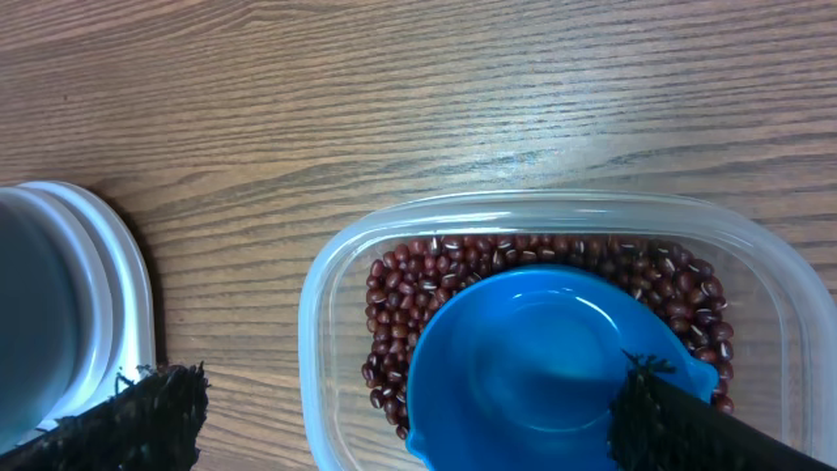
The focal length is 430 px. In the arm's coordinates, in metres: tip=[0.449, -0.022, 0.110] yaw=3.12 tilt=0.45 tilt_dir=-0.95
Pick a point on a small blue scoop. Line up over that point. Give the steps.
Small blue scoop: at (521, 365)
Where the gripper would land: (455, 329)
Gap right in the picture ≈ 0.020 m
Gap up in the picture ≈ -0.016 m
Picture right, in the arm's axes = (cos(yaw), sin(yaw)) = (cos(3.12), sin(3.12)) = (-1.000, 0.022)
Picture up, in the arm's axes = (-sin(yaw), cos(yaw)) = (-0.022, -1.000)
Move = gap right * picture right + gap up * picture up = 0.020 * (-1.000, 0.022) + (-0.016) * (-0.022, -1.000) = (-0.020, 0.016) m
New position = tip + move = (0.449, -0.022) + (-0.020, 0.016) = (0.429, -0.006) m
Distance to move = sqrt((-0.020)^2 + 0.016^2) = 0.026 m
Lined up already (within 0.02 m)? 0.026 >= 0.02, so no
